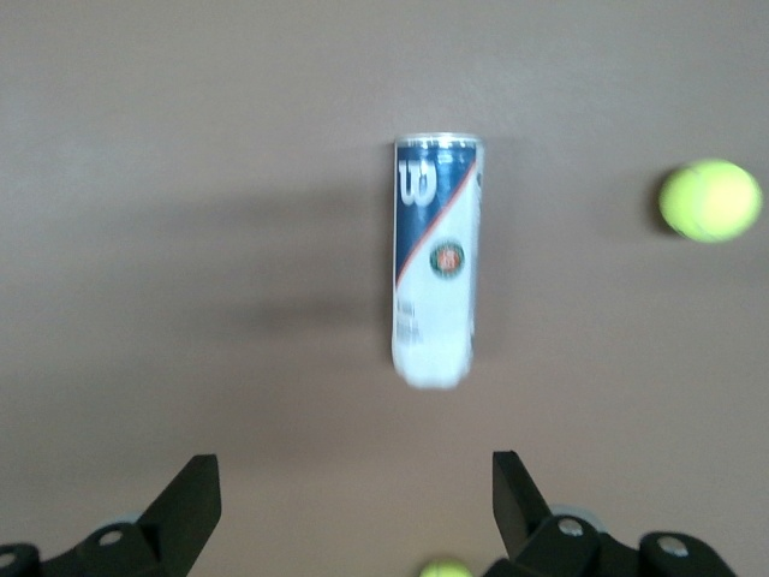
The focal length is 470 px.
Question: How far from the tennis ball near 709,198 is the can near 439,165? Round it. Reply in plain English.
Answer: I get 22 cm.

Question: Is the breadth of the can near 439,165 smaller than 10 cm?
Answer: yes

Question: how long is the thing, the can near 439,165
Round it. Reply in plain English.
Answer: That's around 21 cm.

